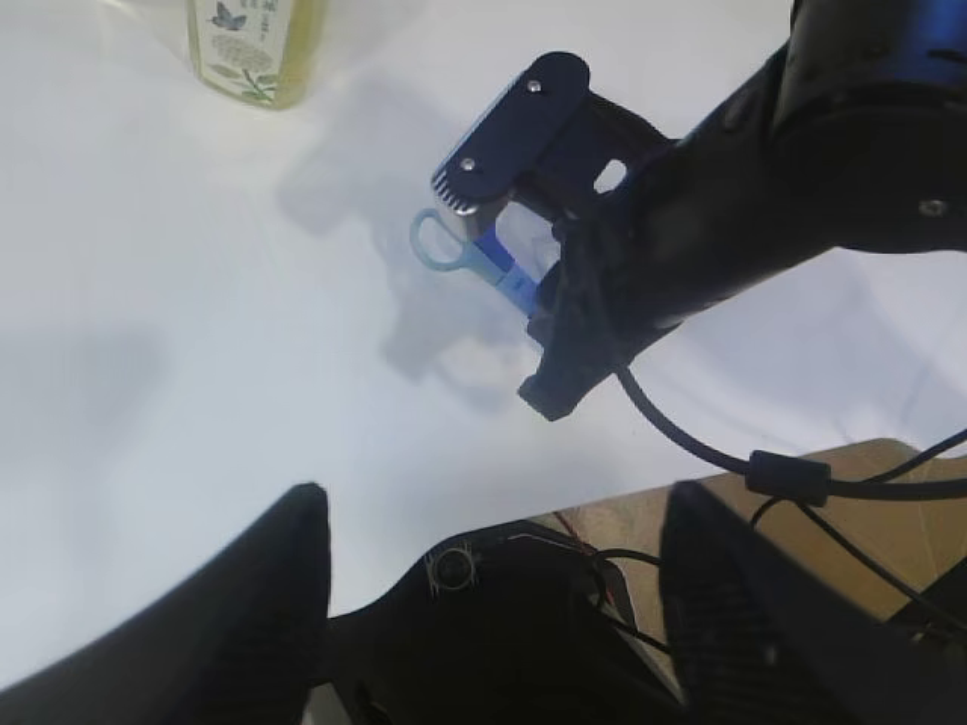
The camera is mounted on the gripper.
- Find the distance between the bottle and the camera. Measure in m. Roughly is fine. Answer in JSON.
- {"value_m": 0.35}
- alignment move for the bottle? Measure in m. Roughly is fine. Answer in JSON. Positive means left and up.
- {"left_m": 0.11, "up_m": 0.07}
